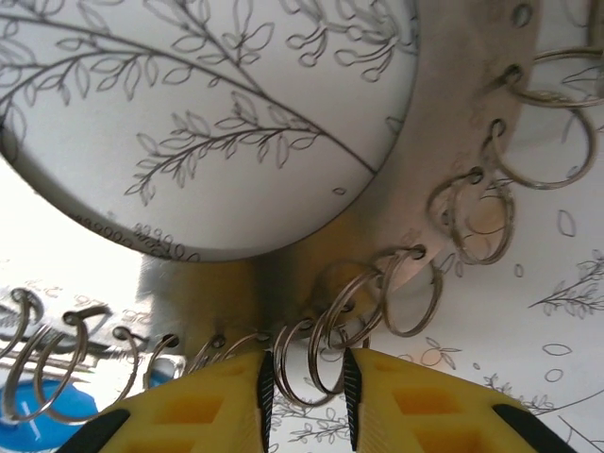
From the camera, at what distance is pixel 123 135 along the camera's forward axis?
7.6cm

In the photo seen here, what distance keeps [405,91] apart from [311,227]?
0.038 m

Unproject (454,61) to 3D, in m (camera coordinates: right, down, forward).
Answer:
(0.033, -0.036, 0.080)

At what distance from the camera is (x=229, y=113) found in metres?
0.077

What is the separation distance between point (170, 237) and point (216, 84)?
3.6 centimetres

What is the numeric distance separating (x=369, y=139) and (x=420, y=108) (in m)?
0.013

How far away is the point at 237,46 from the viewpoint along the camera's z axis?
2.87 inches

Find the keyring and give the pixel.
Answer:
(511,219)

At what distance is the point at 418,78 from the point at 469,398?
0.065m

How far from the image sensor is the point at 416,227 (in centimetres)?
9.4

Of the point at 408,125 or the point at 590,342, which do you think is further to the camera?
the point at 590,342

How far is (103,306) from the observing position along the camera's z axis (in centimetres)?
8.9

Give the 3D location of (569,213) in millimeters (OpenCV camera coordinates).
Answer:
(72, -3, 100)

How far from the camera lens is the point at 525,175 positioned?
0.093 metres

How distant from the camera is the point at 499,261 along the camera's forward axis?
0.102 m

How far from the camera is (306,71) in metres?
0.077

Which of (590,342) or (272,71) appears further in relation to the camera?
(590,342)

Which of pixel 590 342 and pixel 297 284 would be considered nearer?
pixel 297 284
